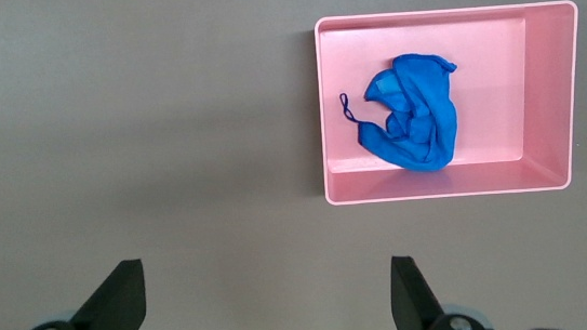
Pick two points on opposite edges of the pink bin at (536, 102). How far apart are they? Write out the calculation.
Physical span ≈ 33.4 cm
Edges: (320, 112), (573, 94)
Span in pixels = sqrt((573 - 320)^2 + (112 - 94)^2) = 254 px
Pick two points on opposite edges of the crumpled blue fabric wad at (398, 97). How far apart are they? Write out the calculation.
Physical span ≈ 16.2 cm
Edges: (398, 55), (398, 166)
Span in pixels = 166 - 55 = 111 px
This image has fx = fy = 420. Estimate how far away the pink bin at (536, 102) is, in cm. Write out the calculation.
Distance = focal length * physical span / span in pixels = 420 * 33.4 / 254 = 55.2 cm
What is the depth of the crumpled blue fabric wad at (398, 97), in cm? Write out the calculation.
Distance = focal length * physical span / span in pixels = 420 * 16.2 / 111 = 61.3 cm
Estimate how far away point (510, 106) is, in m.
0.626
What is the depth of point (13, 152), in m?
0.649
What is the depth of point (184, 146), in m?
0.644
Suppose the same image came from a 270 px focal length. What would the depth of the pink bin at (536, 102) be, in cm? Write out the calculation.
Distance = focal length * physical span / span in pixels = 270 * 33.4 / 254 = 35.5 cm
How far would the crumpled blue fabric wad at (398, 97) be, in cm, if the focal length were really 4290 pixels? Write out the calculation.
Distance = focal length * physical span / span in pixels = 4290 * 16.2 / 111 = 626.1 cm
